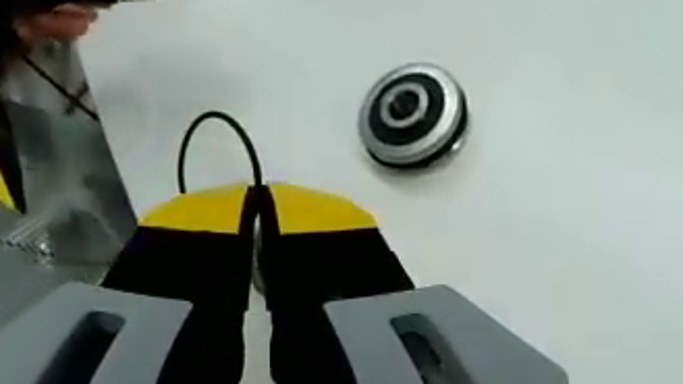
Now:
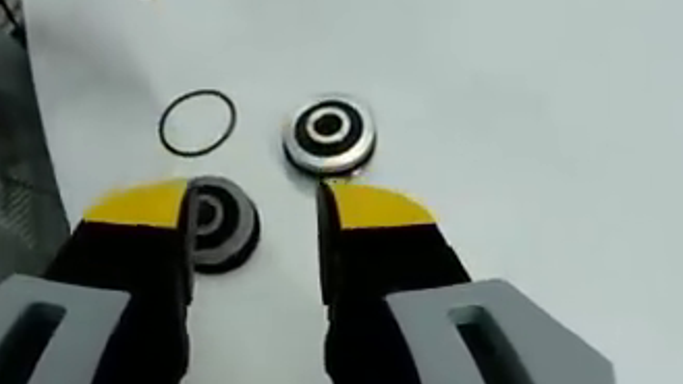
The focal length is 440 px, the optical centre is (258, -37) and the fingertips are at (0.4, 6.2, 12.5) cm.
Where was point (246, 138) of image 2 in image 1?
[325, 141]
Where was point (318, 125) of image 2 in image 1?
[394, 108]
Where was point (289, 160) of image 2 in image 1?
[372, 156]
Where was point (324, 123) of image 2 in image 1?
[400, 104]
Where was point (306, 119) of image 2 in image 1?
[379, 104]
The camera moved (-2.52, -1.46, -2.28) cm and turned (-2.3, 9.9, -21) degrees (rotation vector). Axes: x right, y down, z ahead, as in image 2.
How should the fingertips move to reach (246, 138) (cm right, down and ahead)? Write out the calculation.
In image 1: (325, 141)
Lens distortion: small
Without the rotation = (325, 141) rotated by (2.3, -9.9, 21) degrees = (186, 120)
Parallax in x = 186 - 246 = -60 px
Pixels from centre = 186 - 258 = -72 px
Depth = (focal length * move right - pixels from centre * move ahead) / parallax = (440 * (-2.52) - (-72) * (-2.28)) / (-60) = (-1108.8 - 164.16) / (-60) = -1272.96 / (-60) = 21.2 cm
Right of the camera ≈ -0.7 cm
Down from the camera ≈ 8.9 cm
Offset = (right, down, depth) - fingertips = (-0.7, 8.9, 21.2) - (0.4, 6.2, 12.5) = (-1.1, 2.7, 8.7) cm
Between the fingers? no
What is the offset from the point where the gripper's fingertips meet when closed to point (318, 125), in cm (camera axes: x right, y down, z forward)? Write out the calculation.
In image 1: (394, 108)
Lens distortion: significant, but it mostly cancels in the depth
Without the rotation = (394, 108) rotated by (2.3, -9.9, 21) degrees = (260, 109)
Parallax in x = 260 - 318 = -58 px
Pixels from centre = 260 - 258 = 2 px
Depth = (focal length * move right - pixels from centre * move ahead) / parallax = (440 * (-2.52) - 2 * (-2.28)) / (-58) = (-1108.8 - (-4.56)) / (-58) = -1104.24 / (-58) = 19.0 cm
Right of the camera ≈ 2.7 cm
Down from the camera ≈ 7.5 cm
Offset = (right, down, depth) - fingertips = (2.7, 7.5, 19.0) - (0.4, 6.2, 12.5) = (2.3, 1.3, 6.5) cm
Between the fingers? no
